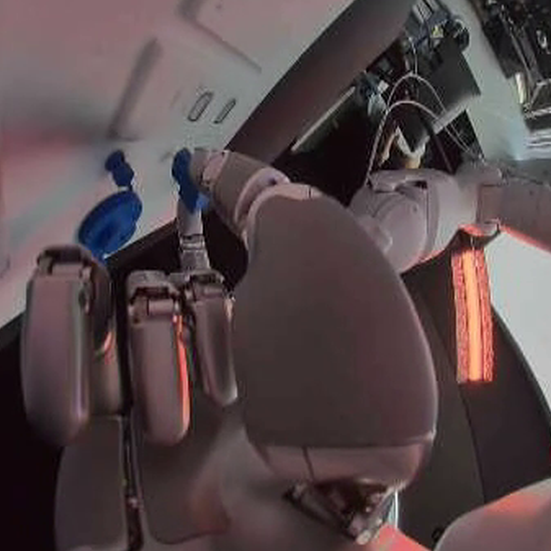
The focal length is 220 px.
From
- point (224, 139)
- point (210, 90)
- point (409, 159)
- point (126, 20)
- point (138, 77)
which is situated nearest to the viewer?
point (126, 20)

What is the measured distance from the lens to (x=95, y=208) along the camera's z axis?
12.7cm

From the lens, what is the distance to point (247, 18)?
9.0 centimetres

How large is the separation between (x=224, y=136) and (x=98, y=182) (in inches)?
5.80

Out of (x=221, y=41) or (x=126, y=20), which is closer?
(x=126, y=20)

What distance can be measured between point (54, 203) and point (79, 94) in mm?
66

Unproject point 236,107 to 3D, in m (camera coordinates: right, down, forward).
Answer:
(-0.033, -0.124, 0.177)

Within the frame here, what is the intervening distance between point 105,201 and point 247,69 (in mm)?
139

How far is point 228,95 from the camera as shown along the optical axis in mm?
149

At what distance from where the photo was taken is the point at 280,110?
0.937 ft

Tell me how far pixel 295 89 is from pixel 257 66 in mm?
139

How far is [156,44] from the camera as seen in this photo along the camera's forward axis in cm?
6.9

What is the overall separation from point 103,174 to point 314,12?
0.619ft

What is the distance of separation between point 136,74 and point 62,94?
3.8 cm

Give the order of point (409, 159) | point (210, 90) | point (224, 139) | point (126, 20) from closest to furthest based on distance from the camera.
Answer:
point (126, 20)
point (210, 90)
point (224, 139)
point (409, 159)

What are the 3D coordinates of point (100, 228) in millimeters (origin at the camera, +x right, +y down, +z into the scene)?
(-134, -27, 133)

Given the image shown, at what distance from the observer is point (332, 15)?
0.14m

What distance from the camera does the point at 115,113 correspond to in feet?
0.27

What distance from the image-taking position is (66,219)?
106 millimetres

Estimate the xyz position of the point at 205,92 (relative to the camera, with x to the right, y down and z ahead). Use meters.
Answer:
(-0.045, -0.100, 0.123)

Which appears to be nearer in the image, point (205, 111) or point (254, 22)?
point (254, 22)

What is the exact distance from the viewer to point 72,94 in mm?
53

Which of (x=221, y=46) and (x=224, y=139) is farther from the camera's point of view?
(x=224, y=139)
